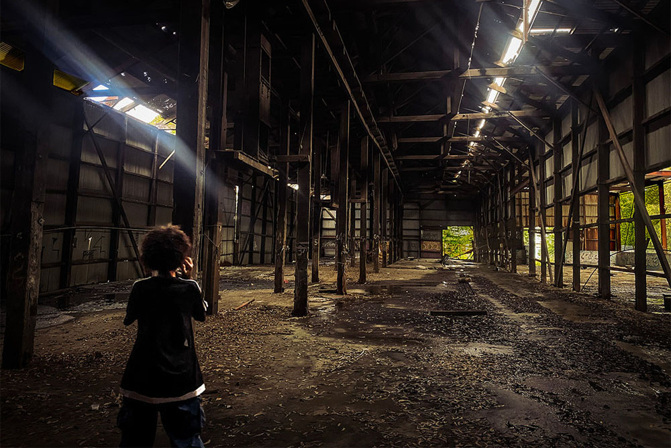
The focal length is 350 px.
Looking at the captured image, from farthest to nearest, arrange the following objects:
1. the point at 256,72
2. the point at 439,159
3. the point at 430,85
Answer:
the point at 439,159, the point at 430,85, the point at 256,72

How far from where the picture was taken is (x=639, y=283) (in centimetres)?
675

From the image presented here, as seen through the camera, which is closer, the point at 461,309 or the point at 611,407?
the point at 611,407

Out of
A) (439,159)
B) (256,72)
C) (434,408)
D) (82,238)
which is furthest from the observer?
(439,159)

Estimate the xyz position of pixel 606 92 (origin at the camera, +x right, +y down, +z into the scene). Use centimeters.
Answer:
(631, -306, 824)

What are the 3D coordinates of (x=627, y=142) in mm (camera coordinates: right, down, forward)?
(6167, -1728, 7480)

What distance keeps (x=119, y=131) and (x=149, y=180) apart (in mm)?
1889

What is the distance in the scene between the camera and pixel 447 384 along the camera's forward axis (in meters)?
3.17

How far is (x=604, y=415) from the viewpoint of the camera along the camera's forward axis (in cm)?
262

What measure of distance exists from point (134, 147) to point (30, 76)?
27.9 ft

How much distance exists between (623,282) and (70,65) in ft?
57.9

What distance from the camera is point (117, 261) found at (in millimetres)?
10836

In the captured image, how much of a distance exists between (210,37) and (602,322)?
26.7 ft

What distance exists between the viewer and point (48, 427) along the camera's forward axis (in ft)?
7.84

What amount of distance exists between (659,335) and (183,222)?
20.8 ft

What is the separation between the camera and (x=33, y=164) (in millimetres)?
3463

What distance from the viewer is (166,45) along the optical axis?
24.4 ft

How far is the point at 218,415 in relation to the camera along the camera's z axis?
8.45ft

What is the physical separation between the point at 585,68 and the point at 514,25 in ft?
6.80

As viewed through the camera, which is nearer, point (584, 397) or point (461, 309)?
point (584, 397)

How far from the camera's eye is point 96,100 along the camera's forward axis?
11312 millimetres

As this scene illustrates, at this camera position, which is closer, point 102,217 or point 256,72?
point 256,72

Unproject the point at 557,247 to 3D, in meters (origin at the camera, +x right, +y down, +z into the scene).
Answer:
(6.84, 0.72, 10.93)
